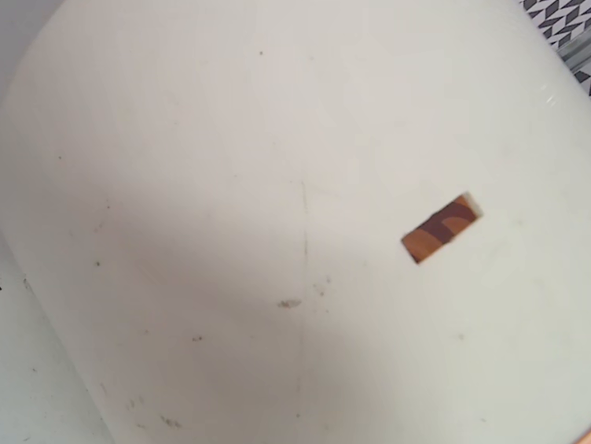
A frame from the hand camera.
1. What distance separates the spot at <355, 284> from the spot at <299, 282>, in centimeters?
Roughly 1.4 cm.
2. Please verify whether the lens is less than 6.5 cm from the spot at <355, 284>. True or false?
False.
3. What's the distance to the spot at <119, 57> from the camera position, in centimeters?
Roughly 14.1 cm.
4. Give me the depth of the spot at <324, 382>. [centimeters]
Roughly 13.9 cm.
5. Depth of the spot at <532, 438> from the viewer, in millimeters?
Roughly 138 mm.
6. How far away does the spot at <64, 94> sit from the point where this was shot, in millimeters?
Roughly 148 mm.
